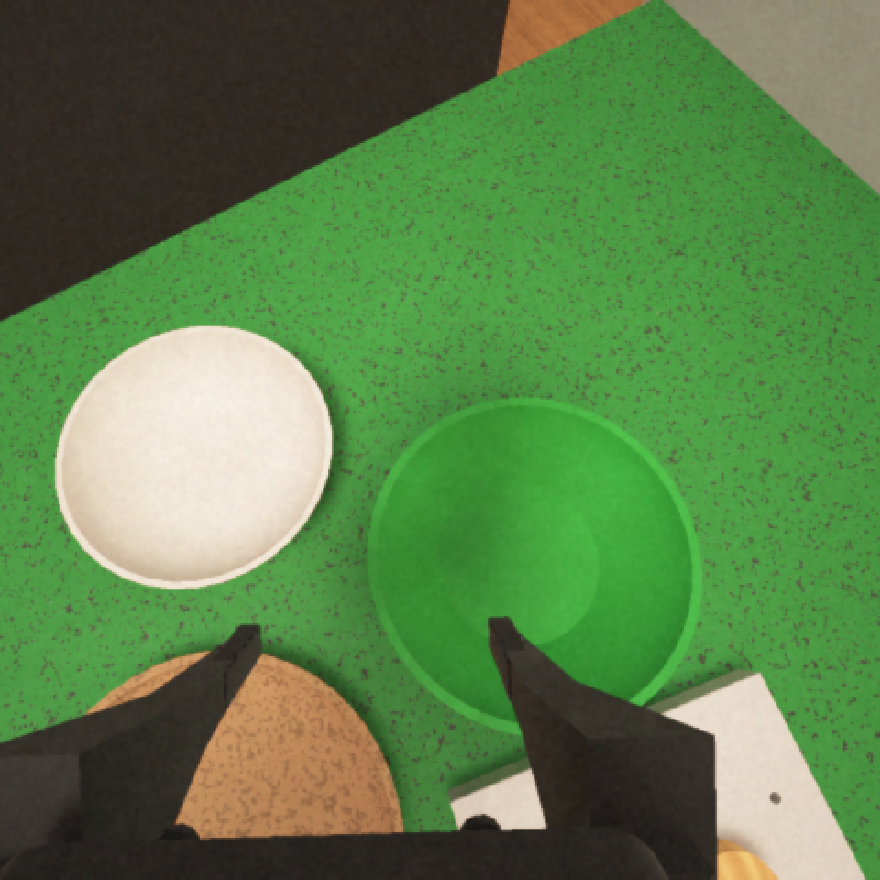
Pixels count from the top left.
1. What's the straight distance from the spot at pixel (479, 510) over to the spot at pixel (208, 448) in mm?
About 156 mm.
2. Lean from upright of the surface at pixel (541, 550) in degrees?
About 90°.
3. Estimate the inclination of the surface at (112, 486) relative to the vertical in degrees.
About 48°.
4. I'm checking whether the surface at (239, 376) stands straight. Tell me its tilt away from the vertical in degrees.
About 49°.
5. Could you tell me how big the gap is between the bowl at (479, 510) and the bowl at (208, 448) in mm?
About 29 mm.
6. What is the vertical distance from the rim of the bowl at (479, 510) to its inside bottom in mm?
About 36 mm.
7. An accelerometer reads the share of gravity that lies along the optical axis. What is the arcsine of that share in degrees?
About 72°.
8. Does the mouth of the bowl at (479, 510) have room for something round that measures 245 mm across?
No.
